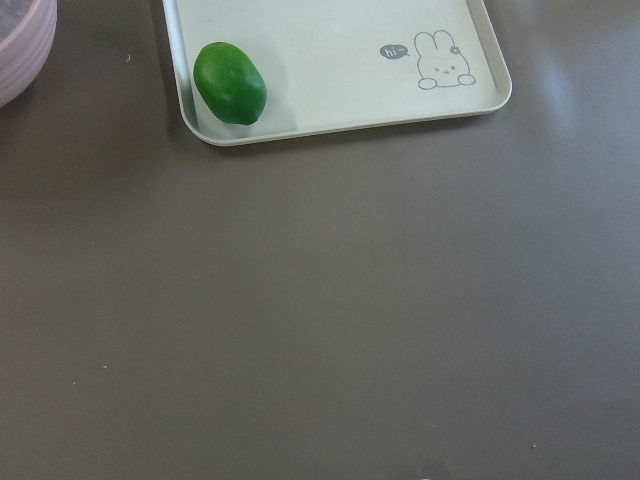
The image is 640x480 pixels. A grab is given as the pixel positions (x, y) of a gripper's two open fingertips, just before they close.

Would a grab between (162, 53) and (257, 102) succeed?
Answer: No

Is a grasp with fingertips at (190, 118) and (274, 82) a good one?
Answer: Yes

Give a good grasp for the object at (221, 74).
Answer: [[190, 115], [263, 70]]

